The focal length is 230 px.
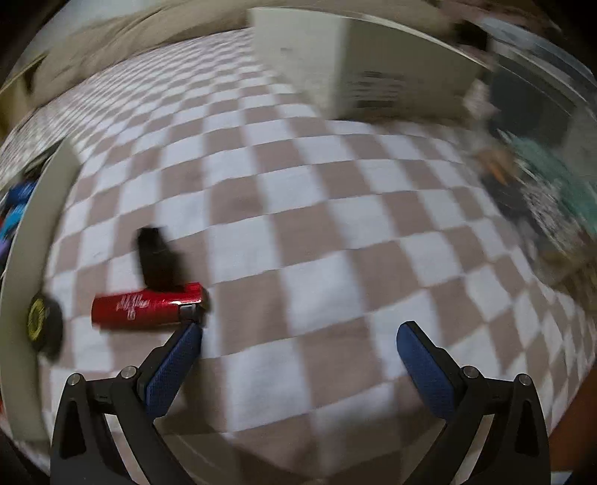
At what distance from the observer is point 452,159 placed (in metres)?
0.18

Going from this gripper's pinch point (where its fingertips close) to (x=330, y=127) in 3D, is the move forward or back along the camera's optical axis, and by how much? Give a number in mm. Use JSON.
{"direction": "forward", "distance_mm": 50}

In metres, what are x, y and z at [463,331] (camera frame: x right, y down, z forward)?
(0.097, 0.044, 0.106)

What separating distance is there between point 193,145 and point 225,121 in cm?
4.3

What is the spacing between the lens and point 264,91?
21.4cm

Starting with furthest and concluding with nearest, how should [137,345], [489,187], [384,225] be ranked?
[489,187] → [384,225] → [137,345]

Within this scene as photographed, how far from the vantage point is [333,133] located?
173 millimetres

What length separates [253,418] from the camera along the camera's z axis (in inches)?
3.24

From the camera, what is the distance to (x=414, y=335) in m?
0.09

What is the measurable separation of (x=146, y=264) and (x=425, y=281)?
0.496 feet

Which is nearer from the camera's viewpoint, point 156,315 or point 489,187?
point 156,315

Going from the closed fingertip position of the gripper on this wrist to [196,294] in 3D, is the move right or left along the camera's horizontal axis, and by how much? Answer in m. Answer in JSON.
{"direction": "left", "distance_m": 0.051}

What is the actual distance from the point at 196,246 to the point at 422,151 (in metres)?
0.20

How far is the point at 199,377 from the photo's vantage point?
0.291 feet

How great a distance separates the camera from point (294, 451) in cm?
7.6

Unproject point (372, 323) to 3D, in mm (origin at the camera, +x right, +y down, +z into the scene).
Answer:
(35, 33, 106)

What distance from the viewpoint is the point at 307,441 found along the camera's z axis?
7.9cm

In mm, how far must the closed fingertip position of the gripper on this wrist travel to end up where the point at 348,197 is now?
80

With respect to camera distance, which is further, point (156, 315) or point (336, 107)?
point (336, 107)

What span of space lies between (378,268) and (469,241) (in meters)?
0.09

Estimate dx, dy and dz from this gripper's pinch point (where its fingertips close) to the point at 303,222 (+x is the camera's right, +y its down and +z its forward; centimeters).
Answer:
(0.1, -5.6, 0.1)

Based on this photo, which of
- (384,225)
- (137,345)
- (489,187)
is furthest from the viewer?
(489,187)

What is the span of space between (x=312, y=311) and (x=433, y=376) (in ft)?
0.21

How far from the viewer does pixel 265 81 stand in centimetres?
23.2

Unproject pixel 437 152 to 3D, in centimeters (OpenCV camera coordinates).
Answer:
(13.5, -10.3, 18.1)

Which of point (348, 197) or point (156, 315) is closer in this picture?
point (156, 315)

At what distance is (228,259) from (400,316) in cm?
9.4
